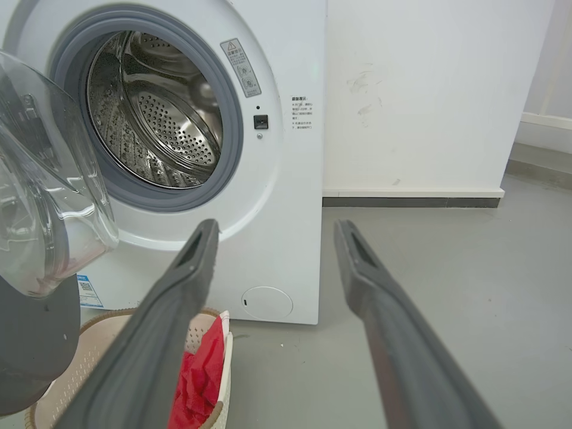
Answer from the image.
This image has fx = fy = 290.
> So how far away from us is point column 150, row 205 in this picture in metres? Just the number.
0.562
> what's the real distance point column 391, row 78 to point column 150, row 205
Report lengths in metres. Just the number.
0.811
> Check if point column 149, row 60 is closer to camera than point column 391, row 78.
Yes.
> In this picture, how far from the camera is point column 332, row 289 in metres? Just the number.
0.806
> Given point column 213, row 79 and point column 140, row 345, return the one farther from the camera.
point column 213, row 79
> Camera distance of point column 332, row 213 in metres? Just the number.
1.135
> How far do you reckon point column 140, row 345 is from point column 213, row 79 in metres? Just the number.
0.442
